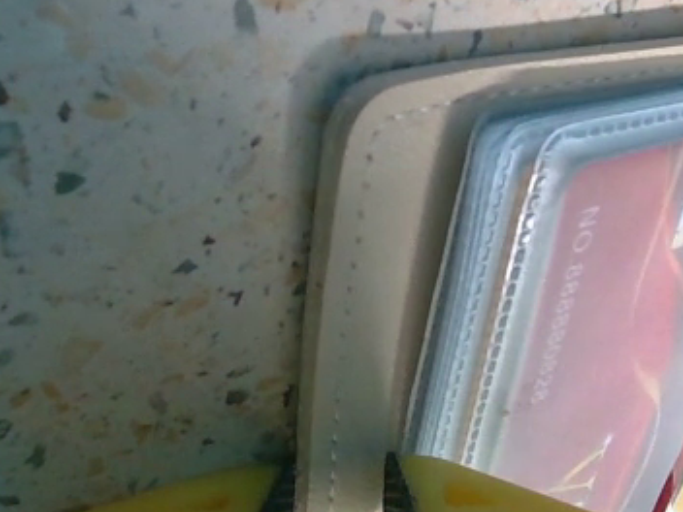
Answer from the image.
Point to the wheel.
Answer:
Not in view
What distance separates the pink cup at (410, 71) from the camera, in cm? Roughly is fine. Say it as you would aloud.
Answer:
No pink cup in this image
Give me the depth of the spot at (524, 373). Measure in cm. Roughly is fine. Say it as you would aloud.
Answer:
Nine centimetres
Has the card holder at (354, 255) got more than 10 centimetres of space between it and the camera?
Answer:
Nope
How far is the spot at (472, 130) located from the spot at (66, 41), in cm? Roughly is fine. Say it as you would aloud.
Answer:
Four centimetres
